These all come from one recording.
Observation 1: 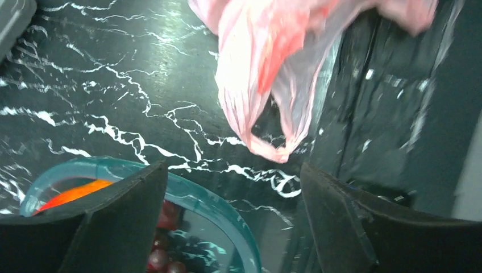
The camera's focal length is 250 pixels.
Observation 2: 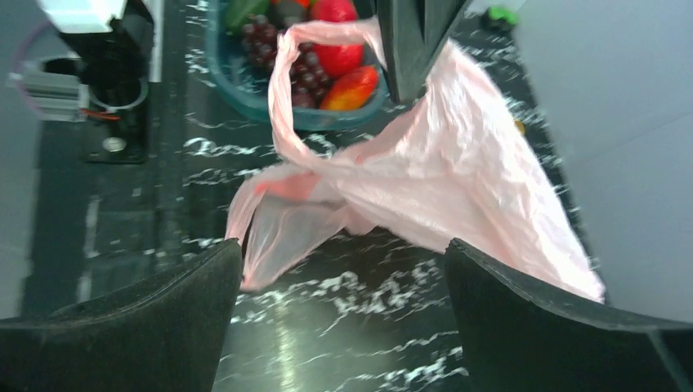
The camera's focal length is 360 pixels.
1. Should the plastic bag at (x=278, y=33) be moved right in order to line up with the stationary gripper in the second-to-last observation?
no
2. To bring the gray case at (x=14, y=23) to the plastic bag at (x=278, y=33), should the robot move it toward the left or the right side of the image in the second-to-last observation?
right
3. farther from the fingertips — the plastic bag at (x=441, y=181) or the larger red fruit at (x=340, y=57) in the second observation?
larger red fruit
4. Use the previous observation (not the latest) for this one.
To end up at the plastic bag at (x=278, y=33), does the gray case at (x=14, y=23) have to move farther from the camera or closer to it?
closer
